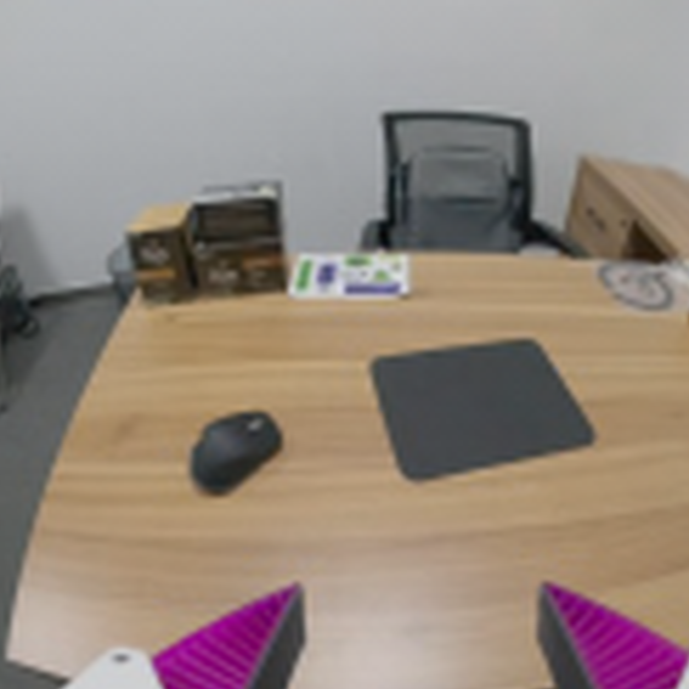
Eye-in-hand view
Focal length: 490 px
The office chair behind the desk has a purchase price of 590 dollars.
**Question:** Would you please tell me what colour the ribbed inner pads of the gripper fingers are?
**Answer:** The ribbed pads are magenta.

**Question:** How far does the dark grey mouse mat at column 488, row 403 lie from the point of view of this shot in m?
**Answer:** 0.605

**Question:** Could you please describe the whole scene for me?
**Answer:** The view looks across a desk in an office, with a few items spread over its surface and some boxes near the far left edge. A mesh-backed chair stands behind the desk in front of a plain wall, and a piece of furniture is partly visible at the right. The two gripper fingers reach in from the bottom of the picture.

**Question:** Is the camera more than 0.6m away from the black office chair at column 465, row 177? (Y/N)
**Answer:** Y.

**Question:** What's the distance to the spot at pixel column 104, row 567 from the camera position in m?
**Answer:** 0.450

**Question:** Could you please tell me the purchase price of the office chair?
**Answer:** The office chair's purchase price is 590 dollars.

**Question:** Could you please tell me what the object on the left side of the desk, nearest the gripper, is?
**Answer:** It is a computer mouse.

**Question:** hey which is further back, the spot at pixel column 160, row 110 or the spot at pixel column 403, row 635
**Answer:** spot at pixel column 160, row 110

